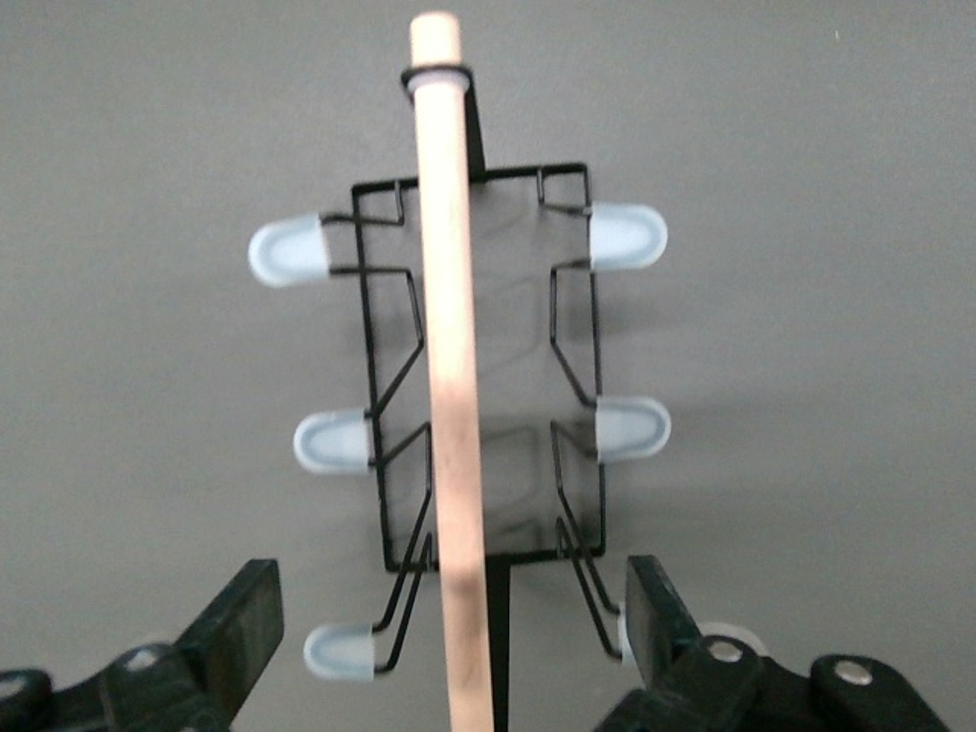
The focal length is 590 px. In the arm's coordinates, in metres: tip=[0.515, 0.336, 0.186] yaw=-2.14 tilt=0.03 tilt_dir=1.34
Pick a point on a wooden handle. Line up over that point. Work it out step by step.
Wooden handle: pixel (435, 34)
Spot straight below the gripper: (457, 584)
Offset right in the picture ≈ -0.003 m
Offset up in the picture ≈ 0.151 m
Picture right, in the arm's axes = (cos(yaw), sin(yaw)) = (cos(-2.14), sin(-2.14)) = (-0.539, -0.842)
Picture up, in the arm's axes = (-sin(yaw), cos(yaw)) = (0.842, -0.539)
Move = offset right × picture right + offset up × picture up = -0.003 × (-0.539, -0.842) + 0.151 × (0.842, -0.539) = (0.129, -0.079) m
Goal = tip + move = (0.515, 0.336) + (0.129, -0.079) = (0.644, 0.257) m
Length of the move = √(0.129² + (-0.079)²) = 0.151 m
Lined up to begin with (within 0.02 m)? 0.151 ≥ 0.02, so no
